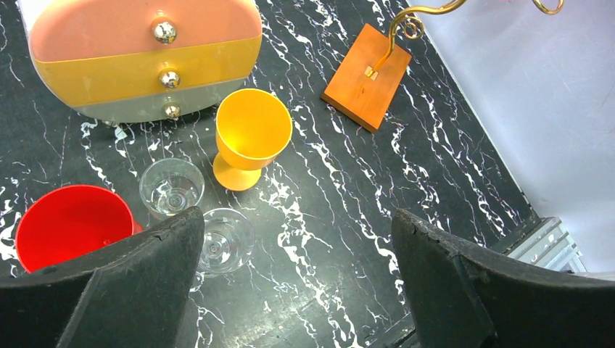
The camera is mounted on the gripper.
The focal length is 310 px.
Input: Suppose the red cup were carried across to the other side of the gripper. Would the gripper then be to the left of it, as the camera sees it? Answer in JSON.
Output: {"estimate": "yes"}
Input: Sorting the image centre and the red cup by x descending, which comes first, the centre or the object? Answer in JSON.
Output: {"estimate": "the centre"}
